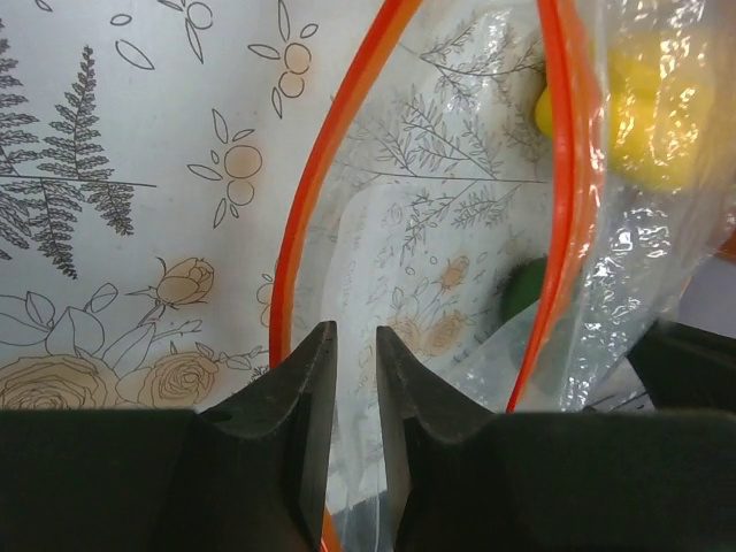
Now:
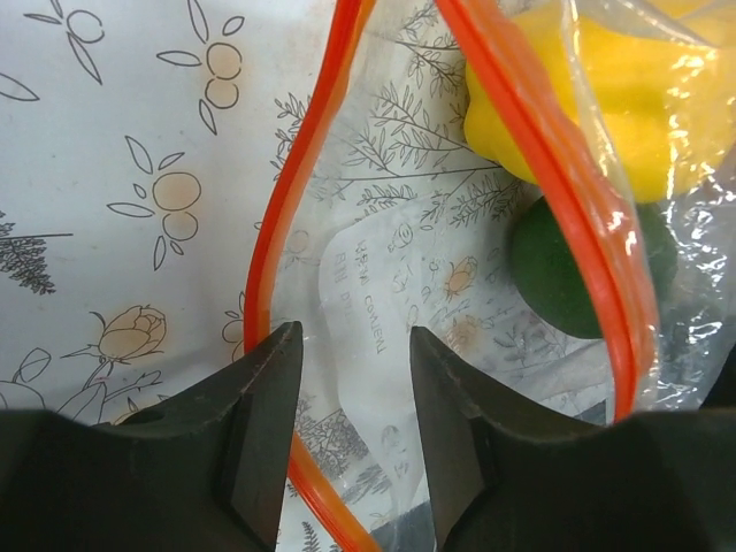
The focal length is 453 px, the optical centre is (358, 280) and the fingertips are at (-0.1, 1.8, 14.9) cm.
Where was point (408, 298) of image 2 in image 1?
[408, 285]
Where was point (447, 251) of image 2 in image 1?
[446, 248]
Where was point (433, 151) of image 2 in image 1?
[446, 159]
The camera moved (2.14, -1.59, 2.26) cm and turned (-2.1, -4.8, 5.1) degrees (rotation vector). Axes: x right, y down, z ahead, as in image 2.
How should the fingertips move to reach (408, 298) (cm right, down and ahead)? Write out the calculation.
Match in image 1: (408, 285)
Lens distortion: small
Corrected for the turn = (408, 285) rotated by (2.1, 4.8, -5.1) degrees = (446, 262)
Shift in x = 446 - 408 = 38 px
Pixels from centre = 446 - 358 = 88 px
Depth = (focal length * move right - pixels from centre * move ahead) / shift = (453 * 2.14 - 88 * 2.26) / 38 = (969.42 - 198.88) / 38 = 770.54 / 38 = 20.3 cm
Right of the camera = (x - centre x) * depth / focal length = (408 - 358) * 20.3 / 453 = 2.2 cm
Down from the camera = (y - centre y) * depth / focal length = (298 - 280) * 20.3 / 453 = 0.8 cm
From the fingertips = (right, down, depth) - fingertips = (2.2, 0.8, 20.3) - (-0.1, 1.8, 14.9) = (2.3, -1.0, 5.4) cm
Between the fingers? no
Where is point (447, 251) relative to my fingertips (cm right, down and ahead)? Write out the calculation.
Match in image 1: (446, 248)
Lens distortion: small
Corrected for the turn = (446, 248) rotated by (2.1, 4.8, -5.1) degrees = (482, 221)
Shift in x = 482 - 447 = 35 px
Pixels from centre = 482 - 358 = 124 px
Depth = (focal length * move right - pixels from centre * move ahead) / shift = (453 * 2.14 - 124 * 2.26) / 35 = (969.42 - 280.24) / 35 = 689.18 / 35 = 19.7 cm
Right of the camera = (x - centre x) * depth / focal length = (447 - 358) * 19.7 / 453 = 3.9 cm
Down from the camera = (y - centre y) * depth / focal length = (251 - 280) * 19.7 / 453 = -1.3 cm
From the fingertips = (right, down, depth) - fingertips = (3.9, -1.3, 19.7) - (-0.1, 1.8, 14.9) = (4.0, -3.1, 4.8) cm
Between the fingers? no
